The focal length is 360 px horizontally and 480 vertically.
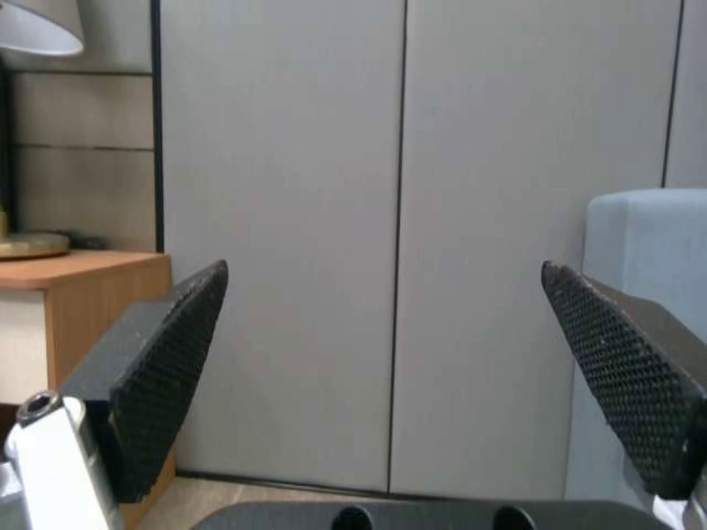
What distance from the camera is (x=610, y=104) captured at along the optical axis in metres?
0.708

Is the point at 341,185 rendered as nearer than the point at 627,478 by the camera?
No

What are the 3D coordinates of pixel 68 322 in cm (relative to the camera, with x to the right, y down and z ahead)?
(-47.0, 7.2, 58.5)

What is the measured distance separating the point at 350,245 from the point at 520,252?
0.370m

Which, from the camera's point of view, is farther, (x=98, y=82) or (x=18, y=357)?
(x=98, y=82)

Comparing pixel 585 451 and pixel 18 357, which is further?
pixel 585 451

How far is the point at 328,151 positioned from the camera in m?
0.794

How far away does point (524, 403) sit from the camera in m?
0.827

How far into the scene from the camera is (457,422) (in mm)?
855

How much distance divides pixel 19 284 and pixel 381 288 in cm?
63.1

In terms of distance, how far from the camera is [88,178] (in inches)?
34.02

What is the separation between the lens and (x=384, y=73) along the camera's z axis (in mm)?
756

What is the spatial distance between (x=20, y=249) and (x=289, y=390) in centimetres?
57.8

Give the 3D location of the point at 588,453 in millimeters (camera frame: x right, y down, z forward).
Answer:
(473, 287, 722)

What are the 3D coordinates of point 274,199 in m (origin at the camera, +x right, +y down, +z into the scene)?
(-0.184, -0.111, 0.823)

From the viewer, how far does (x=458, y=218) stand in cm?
78.2

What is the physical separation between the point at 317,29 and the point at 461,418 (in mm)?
735

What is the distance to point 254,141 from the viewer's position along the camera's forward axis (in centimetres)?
81.0

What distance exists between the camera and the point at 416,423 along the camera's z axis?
2.847 ft

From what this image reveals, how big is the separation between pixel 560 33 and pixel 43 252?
1.077 metres

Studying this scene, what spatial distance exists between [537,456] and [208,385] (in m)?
0.812
